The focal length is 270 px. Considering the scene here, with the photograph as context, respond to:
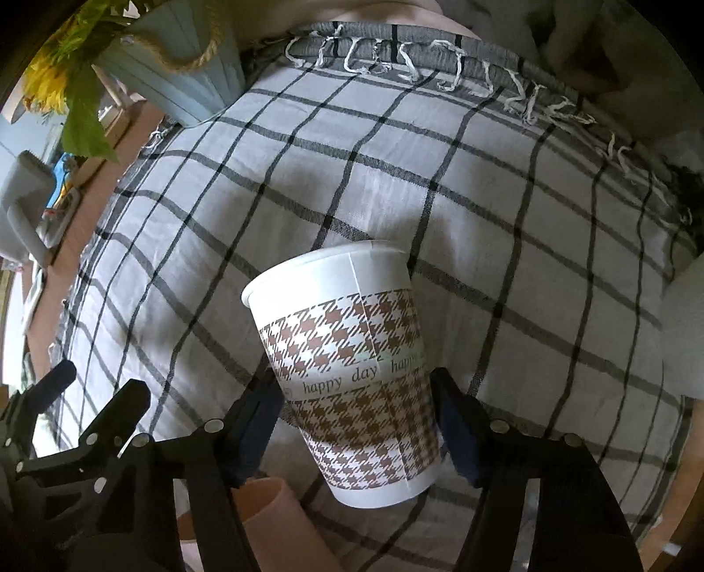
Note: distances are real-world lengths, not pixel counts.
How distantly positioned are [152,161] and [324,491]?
0.355 m

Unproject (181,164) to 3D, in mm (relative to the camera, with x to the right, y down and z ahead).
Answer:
(-170, -135, 200)

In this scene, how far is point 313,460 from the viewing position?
0.420 ft

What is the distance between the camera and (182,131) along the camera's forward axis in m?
0.220

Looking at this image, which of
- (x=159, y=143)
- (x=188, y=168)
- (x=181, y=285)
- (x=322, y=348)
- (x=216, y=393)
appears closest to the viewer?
(x=322, y=348)

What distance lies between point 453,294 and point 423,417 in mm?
75

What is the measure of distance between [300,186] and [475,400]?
0.162 meters

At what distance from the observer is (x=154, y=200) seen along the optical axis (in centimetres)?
19.3

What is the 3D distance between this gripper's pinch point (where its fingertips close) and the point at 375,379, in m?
0.051

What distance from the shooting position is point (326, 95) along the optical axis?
0.196 metres

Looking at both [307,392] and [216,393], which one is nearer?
[307,392]

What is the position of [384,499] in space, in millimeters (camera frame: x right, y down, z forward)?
(10, 72, 79)

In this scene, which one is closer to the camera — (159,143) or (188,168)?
(188,168)

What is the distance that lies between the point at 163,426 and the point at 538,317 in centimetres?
25.6

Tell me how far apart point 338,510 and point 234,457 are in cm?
9.4

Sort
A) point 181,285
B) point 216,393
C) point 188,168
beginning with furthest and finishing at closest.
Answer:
point 188,168 → point 181,285 → point 216,393

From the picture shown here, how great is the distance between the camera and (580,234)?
5.42 inches

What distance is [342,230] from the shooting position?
0.157m

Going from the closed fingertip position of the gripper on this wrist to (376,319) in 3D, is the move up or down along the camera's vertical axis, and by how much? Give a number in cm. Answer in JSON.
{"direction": "up", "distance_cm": 3.1}

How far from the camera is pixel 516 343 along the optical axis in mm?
130

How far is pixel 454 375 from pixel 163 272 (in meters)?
0.211

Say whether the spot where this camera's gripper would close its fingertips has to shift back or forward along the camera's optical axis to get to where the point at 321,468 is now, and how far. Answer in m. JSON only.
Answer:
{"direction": "back", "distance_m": 0.038}

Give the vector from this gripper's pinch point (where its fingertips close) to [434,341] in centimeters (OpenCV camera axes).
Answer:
(4.0, -1.6, 0.7)

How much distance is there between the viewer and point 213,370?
5.76 inches

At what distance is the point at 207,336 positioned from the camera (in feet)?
0.499

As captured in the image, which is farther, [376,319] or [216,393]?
[216,393]

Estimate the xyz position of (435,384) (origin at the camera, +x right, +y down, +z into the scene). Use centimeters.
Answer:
(3.1, 3.2, 9.9)
